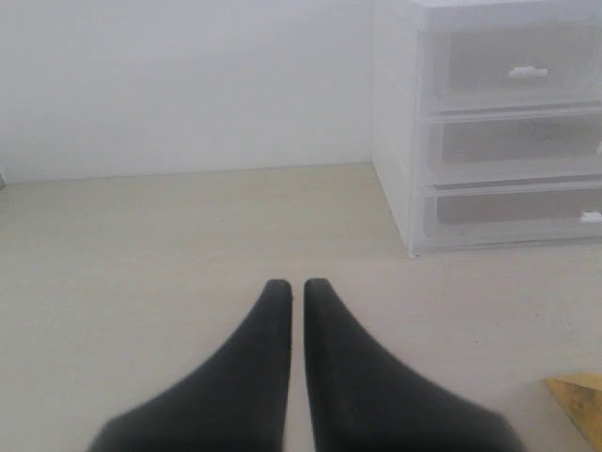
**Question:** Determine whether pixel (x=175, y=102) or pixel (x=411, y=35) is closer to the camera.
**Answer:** pixel (x=411, y=35)

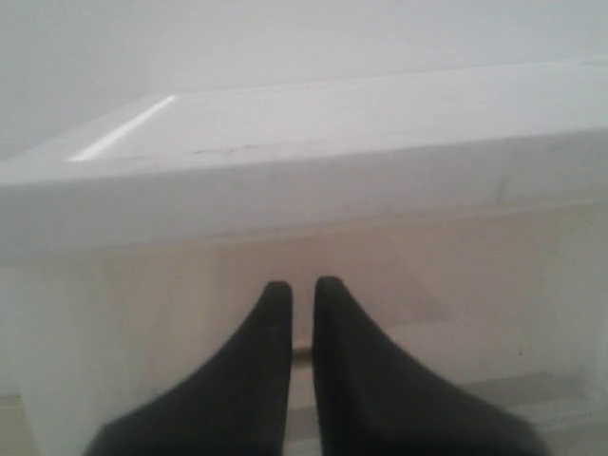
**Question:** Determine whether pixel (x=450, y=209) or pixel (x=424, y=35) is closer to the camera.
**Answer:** pixel (x=450, y=209)

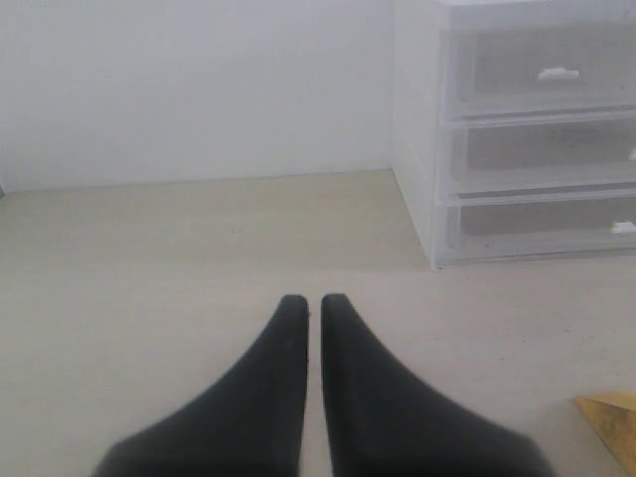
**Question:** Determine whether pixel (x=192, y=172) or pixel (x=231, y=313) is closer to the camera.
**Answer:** pixel (x=231, y=313)

